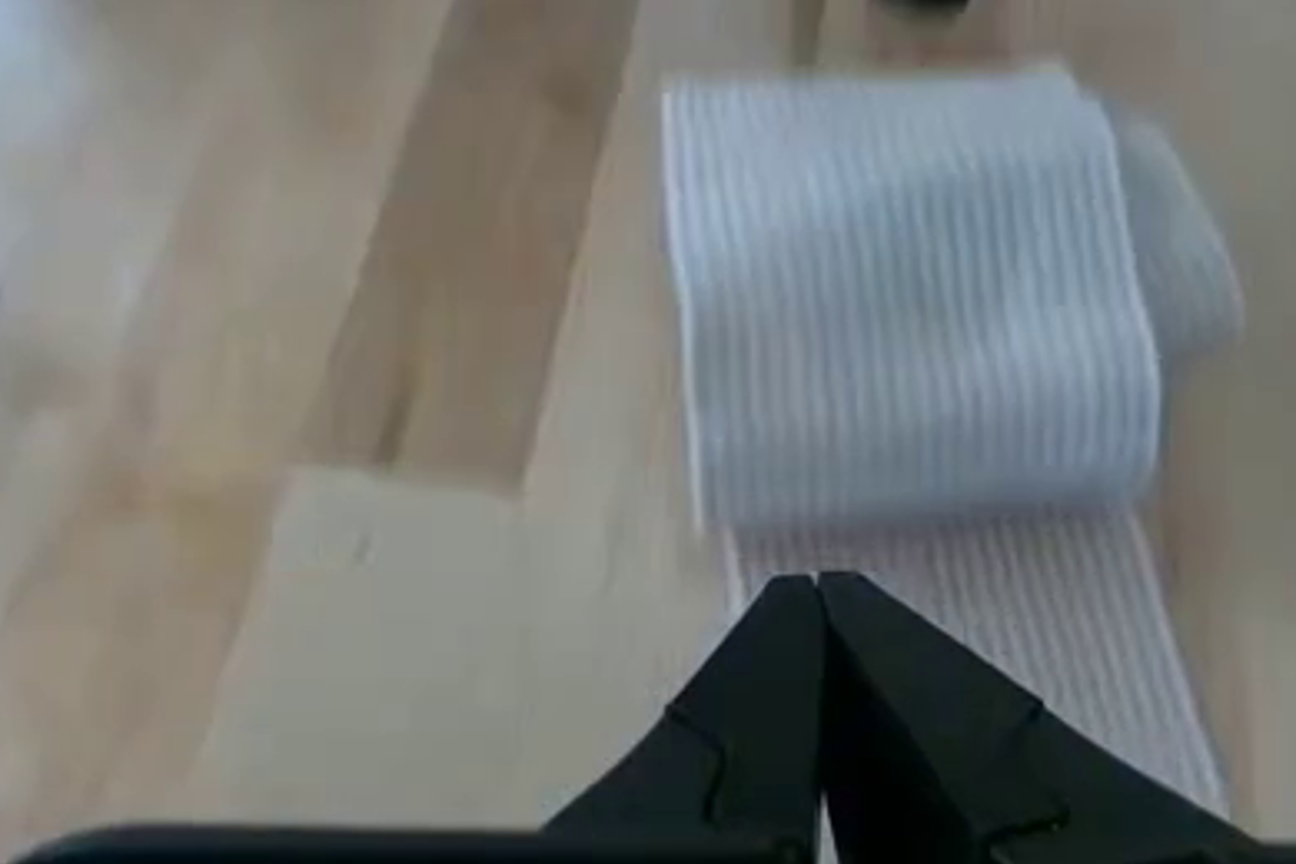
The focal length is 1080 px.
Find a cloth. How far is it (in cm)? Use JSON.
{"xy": [952, 260], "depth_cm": 18.7}
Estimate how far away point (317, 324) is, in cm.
21.7
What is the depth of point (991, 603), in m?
0.191
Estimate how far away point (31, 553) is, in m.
0.195
